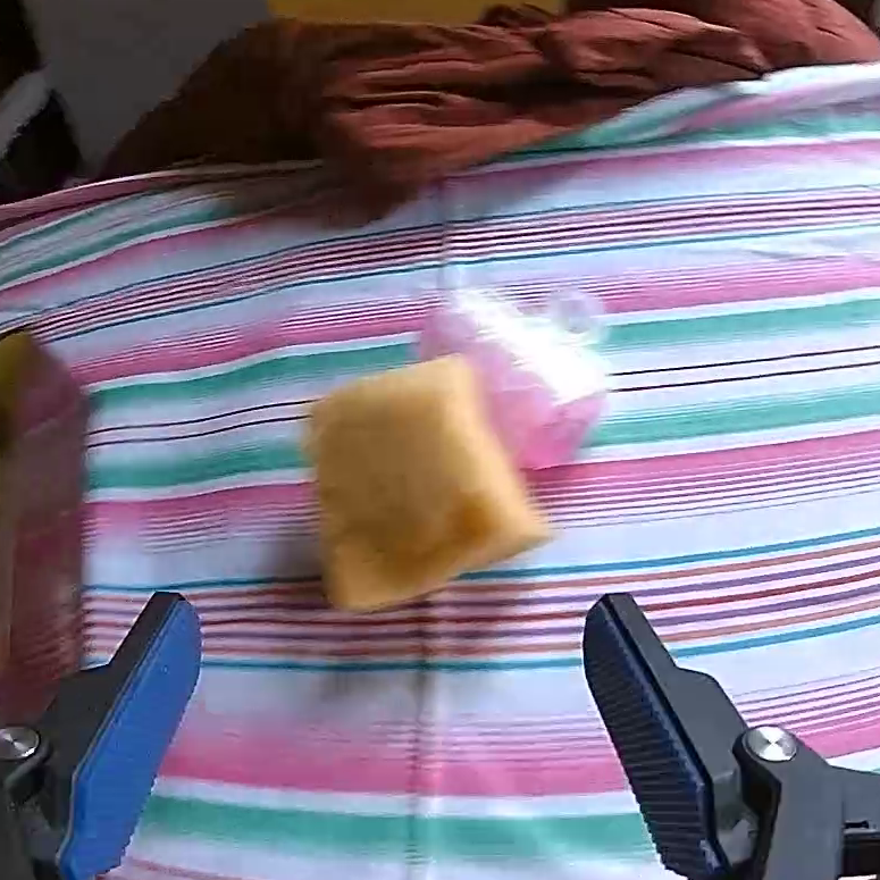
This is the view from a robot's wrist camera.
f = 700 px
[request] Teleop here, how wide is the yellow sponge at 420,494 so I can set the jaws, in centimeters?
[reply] Roughly 6 cm.
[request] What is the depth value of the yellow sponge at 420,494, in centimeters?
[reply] Roughly 19 cm.
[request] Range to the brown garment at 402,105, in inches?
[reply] Roughly 13 in.
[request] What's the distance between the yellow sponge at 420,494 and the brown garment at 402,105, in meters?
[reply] Roughly 0.23 m.
